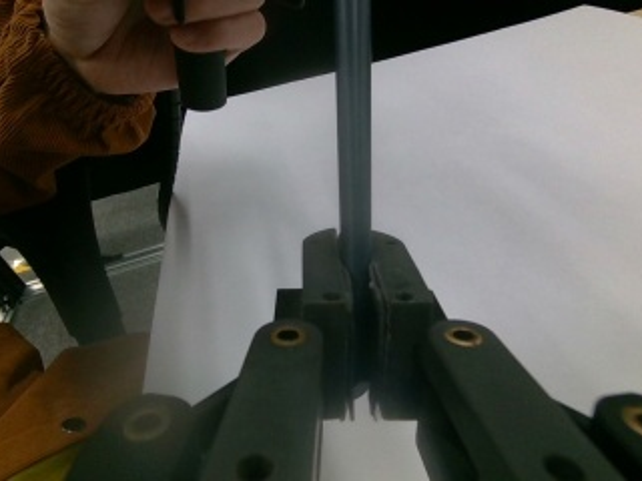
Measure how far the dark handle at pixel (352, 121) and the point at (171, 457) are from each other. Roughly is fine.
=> roughly 6 cm
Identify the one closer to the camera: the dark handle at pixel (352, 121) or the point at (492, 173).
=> the dark handle at pixel (352, 121)
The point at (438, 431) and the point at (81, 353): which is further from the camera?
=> the point at (81, 353)
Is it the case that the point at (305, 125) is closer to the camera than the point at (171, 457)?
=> no
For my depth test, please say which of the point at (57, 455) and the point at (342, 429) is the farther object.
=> the point at (57, 455)
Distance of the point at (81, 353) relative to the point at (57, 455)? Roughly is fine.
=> roughly 12 cm
